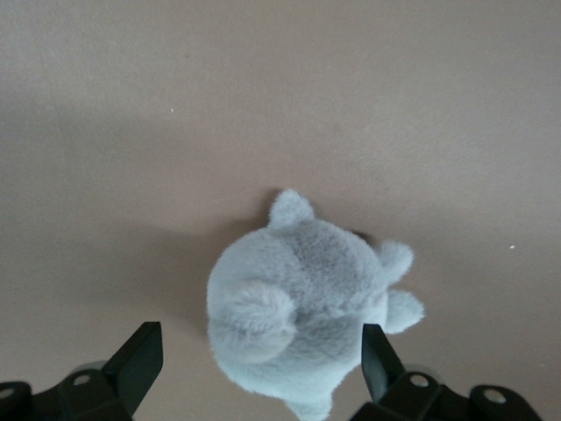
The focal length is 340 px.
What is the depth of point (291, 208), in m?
0.180
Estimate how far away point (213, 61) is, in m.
0.176
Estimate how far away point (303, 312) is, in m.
0.148
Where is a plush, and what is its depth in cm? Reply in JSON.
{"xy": [298, 324], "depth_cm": 14.8}
